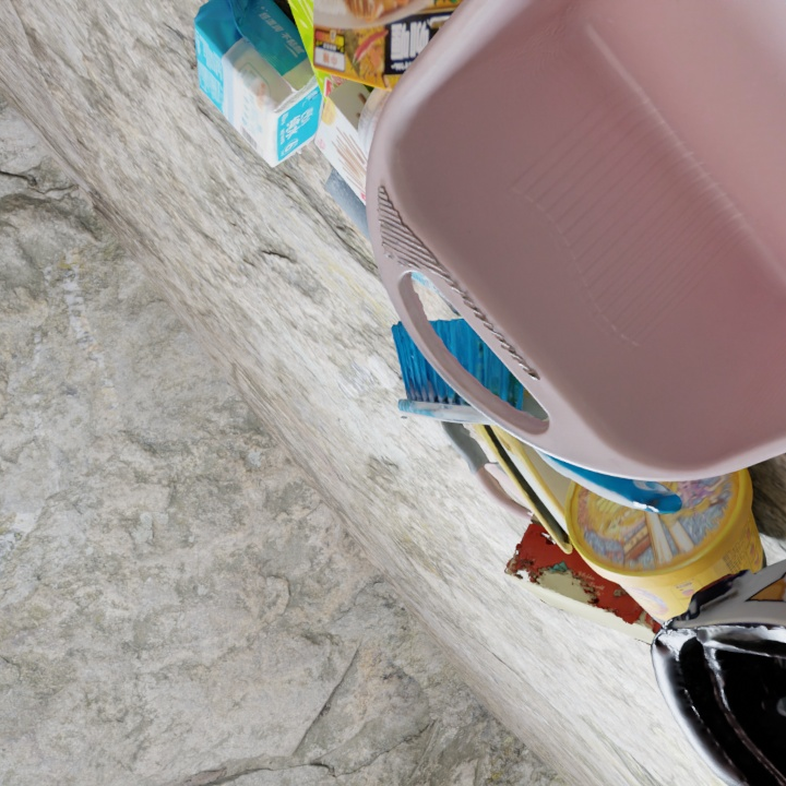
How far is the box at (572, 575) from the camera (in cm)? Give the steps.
Edge pixels: (517, 544), (649, 643)
Real size: about 14.3 cm
Apparent size = sqrt((649 - 517)^2 + (643 - 544)^2) = 165 px
Focal length: about 1000 px
Distance = focal length * real size / apparent size = 1000 * 14.3 / 165 = 86.7 cm
